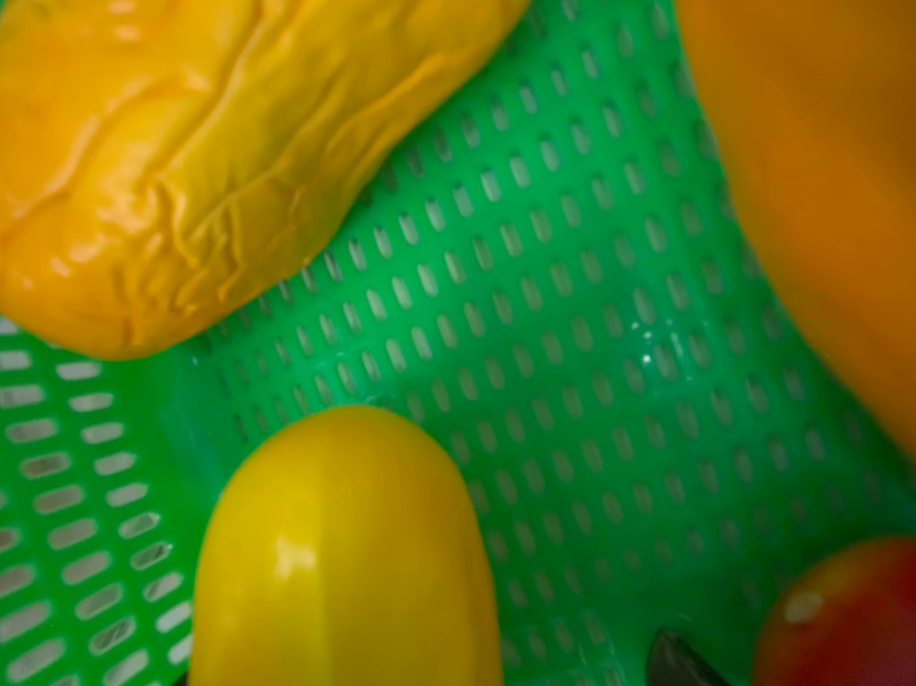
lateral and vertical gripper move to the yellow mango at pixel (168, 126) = Left 0.04 metres / up 0.09 metres.
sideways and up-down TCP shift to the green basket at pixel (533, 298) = Right 0.02 metres / up 0.06 metres.
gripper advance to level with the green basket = 0.04 metres.
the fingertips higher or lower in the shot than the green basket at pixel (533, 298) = Lower.
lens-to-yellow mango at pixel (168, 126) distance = 0.07 metres.
